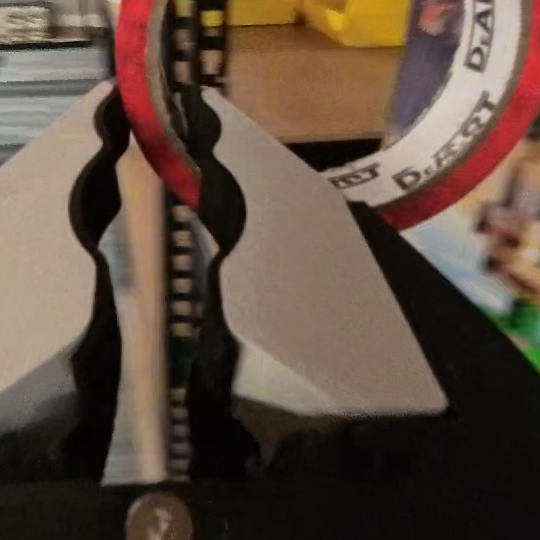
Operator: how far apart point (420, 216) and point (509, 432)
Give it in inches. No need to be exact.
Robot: 3 in
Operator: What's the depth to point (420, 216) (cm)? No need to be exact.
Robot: 15 cm
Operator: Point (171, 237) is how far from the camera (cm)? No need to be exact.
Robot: 53 cm
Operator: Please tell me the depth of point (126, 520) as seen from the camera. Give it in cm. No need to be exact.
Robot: 6 cm
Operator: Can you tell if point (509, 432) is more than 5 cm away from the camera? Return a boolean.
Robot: True
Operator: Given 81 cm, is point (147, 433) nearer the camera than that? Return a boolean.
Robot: False
